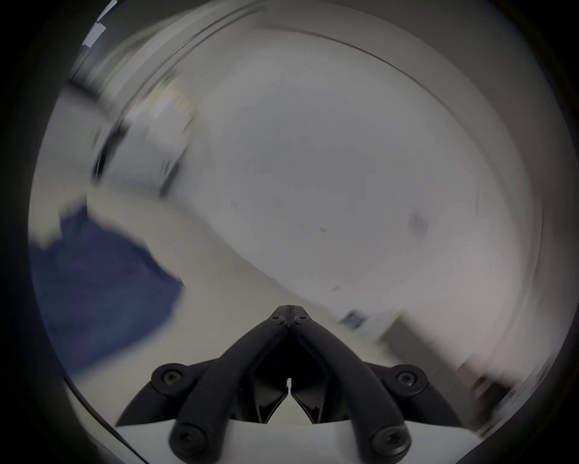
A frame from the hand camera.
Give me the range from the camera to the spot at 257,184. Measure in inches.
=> 47.5 inches
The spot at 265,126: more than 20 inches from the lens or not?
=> Yep
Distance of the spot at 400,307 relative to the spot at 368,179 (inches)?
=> 42.2 inches
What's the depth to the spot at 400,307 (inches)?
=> 44.6 inches
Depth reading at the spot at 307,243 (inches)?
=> 46.3 inches
